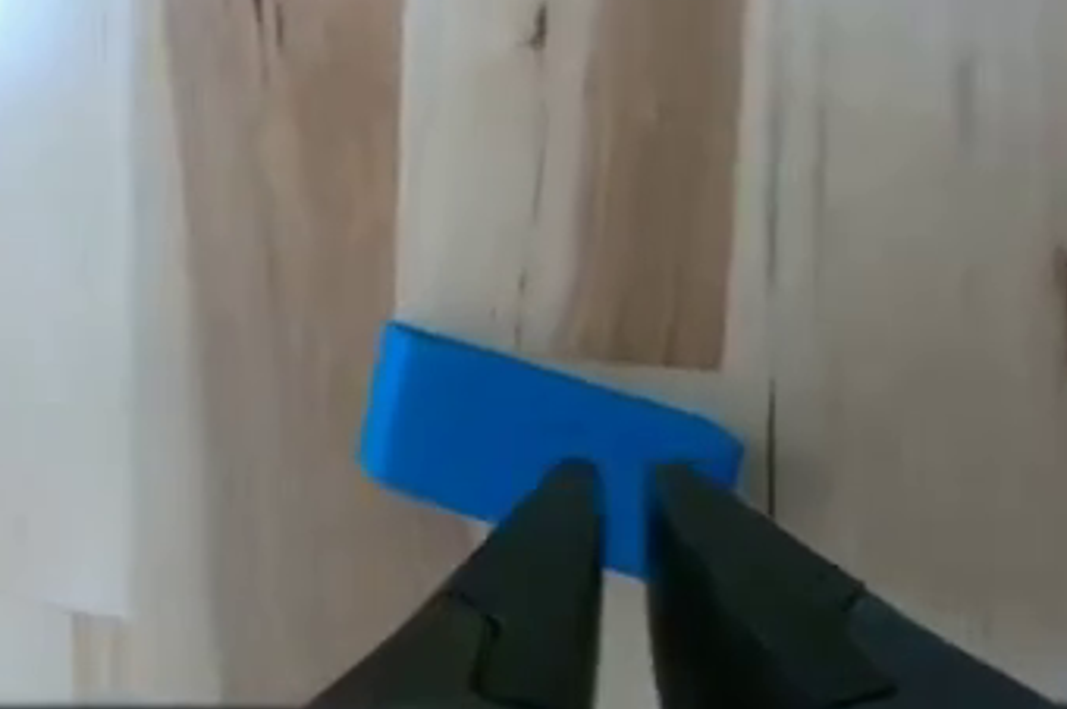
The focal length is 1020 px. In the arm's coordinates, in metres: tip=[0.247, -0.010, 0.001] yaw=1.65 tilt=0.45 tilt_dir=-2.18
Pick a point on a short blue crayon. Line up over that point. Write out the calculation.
Short blue crayon: at (544, 434)
Going straight down, the gripper lands at: (667, 486)
Offset right in the picture ≈ -0.014 m
Offset up in the picture ≈ 0.006 m
Picture right, in the arm's axes = (cos(yaw), sin(yaw)) = (cos(1.65), sin(1.65)) = (-0.079, 0.997)
Picture up, in the arm's axes = (-sin(yaw), cos(yaw)) = (-0.997, -0.079)
Move = offset right · picture right + offset up · picture up = -0.014 · (-0.079, 0.997) + 0.006 · (-0.997, -0.079) = (-0.005, -0.014) m
Target = tip + move = (0.247, -0.010) + (-0.005, -0.014) = (0.242, -0.024) m
Distance to move = √((-0.005)² + (-0.014)²) = 0.015 m
Lined up to begin with (within 0.02 m)? 0.015 < 0.02, so yes
